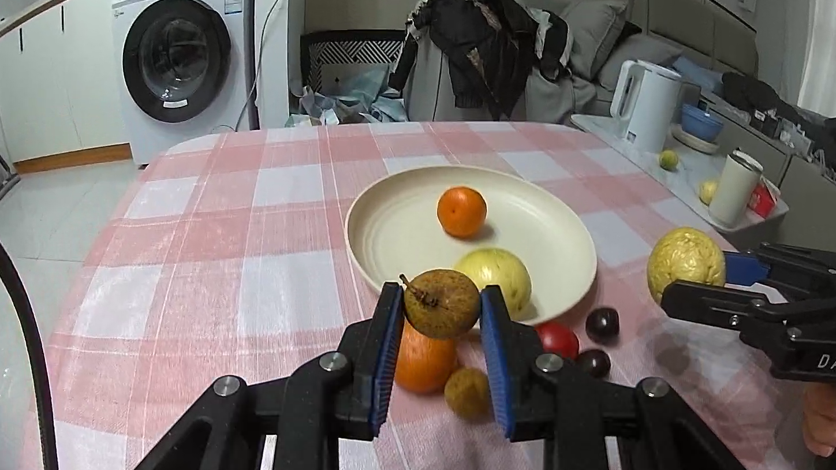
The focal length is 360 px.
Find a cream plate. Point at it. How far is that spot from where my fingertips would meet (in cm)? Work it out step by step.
Where the fingertips would meet: at (442, 294), depth ≈ 13.1 cm
Cream plate: at (394, 234), depth ≈ 29.4 cm
Forward = object depth - fingertip depth = 29.4 - 13.1 = 16.3 cm
Right of the fingertips ≈ -4.0 cm
Down from the fingertips ≈ -0.7 cm
Total distance = √(forward² + right² + down²) = √(16.3² + (-4.0)² + (-0.7)²) = 16.8 cm
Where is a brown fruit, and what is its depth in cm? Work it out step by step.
Pixel: (439, 299)
Edge pixels: (437, 269), (447, 339)
Size in pixels = √((447 - 437)² + (339 - 269)²) = 71 px
Actual size ≈ 2.4 cm
Depth = focal length × actual size / size in pixels = 360 × 2.4 / 71 = 12.2 cm
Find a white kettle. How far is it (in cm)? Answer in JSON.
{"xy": [645, 101], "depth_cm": 79.4}
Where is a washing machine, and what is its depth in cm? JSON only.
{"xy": [183, 13], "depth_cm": 88.1}
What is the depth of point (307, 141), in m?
0.441
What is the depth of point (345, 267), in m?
0.262
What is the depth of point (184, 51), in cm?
109.1
